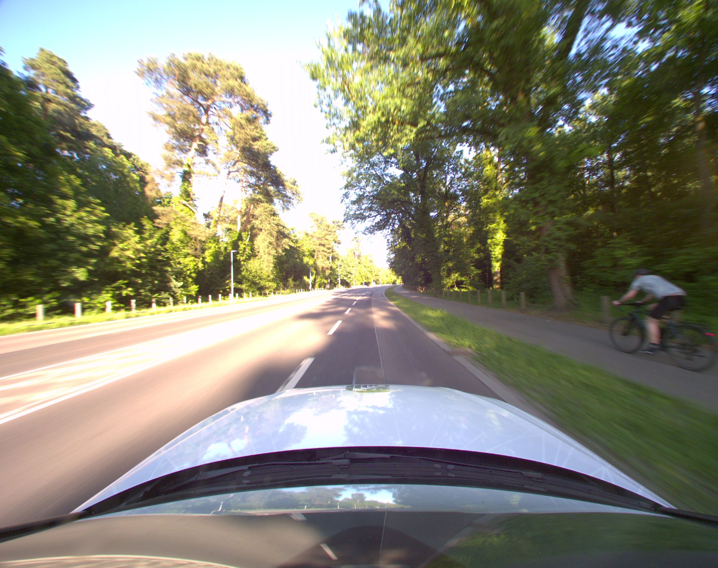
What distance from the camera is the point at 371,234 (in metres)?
31.2

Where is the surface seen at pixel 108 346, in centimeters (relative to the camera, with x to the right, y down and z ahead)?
(-647, 161, 681)

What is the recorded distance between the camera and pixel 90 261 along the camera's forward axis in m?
14.8

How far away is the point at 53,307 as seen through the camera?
45.7 feet

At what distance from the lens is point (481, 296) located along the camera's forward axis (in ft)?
65.5

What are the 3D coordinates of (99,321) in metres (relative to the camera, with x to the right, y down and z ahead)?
(-11.95, 1.74, 12.12)

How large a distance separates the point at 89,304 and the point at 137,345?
1297 cm

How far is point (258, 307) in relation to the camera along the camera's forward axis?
19.0m

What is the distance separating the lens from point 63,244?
14649 mm

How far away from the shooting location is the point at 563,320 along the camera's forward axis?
30.1 ft

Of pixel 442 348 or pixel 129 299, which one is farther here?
pixel 129 299

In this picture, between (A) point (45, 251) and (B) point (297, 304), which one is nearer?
(A) point (45, 251)

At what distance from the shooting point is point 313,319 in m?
11.7

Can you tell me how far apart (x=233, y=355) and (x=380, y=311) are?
9.92 meters

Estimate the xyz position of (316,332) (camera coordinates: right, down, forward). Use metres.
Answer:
(-1.52, 1.57, 8.54)

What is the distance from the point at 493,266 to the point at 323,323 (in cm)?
1886

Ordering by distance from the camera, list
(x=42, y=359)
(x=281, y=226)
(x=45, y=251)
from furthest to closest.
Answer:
1. (x=281, y=226)
2. (x=45, y=251)
3. (x=42, y=359)

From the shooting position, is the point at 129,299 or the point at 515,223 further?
the point at 129,299

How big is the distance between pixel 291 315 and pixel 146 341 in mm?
6270

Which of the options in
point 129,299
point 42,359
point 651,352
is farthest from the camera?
point 129,299

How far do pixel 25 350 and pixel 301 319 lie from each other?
7.67 metres

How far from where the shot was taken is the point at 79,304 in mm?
15451

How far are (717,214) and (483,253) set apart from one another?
17.4 m
